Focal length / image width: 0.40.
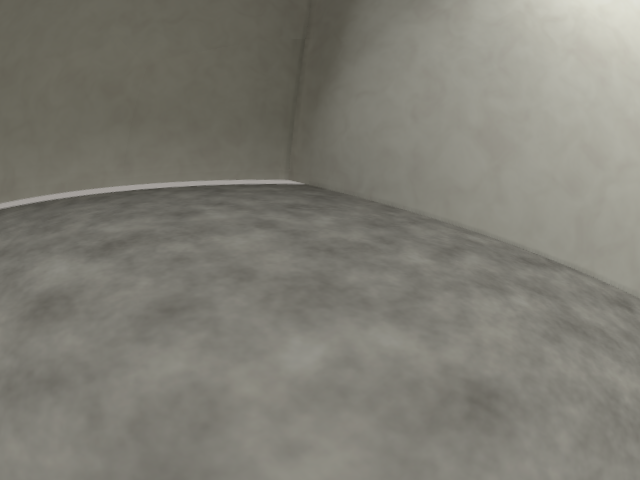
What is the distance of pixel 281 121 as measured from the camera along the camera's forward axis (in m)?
3.881

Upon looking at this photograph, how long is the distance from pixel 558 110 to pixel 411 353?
2420mm

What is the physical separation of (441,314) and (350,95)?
317.3 cm

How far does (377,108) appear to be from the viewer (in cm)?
279.5

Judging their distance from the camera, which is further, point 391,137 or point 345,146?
point 345,146

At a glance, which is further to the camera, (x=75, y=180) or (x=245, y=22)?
(x=245, y=22)

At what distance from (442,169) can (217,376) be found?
2586 millimetres

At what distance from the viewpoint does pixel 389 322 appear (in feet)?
2.374

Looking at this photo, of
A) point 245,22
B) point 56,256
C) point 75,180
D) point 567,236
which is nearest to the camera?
point 56,256

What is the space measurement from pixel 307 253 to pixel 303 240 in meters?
0.184

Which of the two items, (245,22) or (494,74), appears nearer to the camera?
(494,74)

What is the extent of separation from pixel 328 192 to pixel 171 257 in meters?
2.584

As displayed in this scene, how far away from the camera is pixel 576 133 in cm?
124.2

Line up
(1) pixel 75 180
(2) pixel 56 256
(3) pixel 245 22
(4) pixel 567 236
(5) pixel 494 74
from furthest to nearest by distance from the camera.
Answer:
1. (3) pixel 245 22
2. (1) pixel 75 180
3. (5) pixel 494 74
4. (4) pixel 567 236
5. (2) pixel 56 256

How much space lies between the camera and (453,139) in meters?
2.184

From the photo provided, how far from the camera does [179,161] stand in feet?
9.998

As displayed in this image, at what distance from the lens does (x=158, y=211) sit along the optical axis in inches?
63.02

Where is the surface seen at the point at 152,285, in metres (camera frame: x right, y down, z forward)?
(-0.565, 0.154, 0.729)

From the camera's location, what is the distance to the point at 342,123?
325.3 centimetres

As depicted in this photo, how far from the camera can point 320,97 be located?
3489 millimetres

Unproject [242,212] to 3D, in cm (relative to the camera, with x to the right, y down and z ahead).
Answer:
(-56.4, -20.0, 180.0)

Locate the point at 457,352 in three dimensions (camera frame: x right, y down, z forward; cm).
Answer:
(38.1, 31.2, 59.3)

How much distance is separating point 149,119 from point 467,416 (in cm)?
385.8
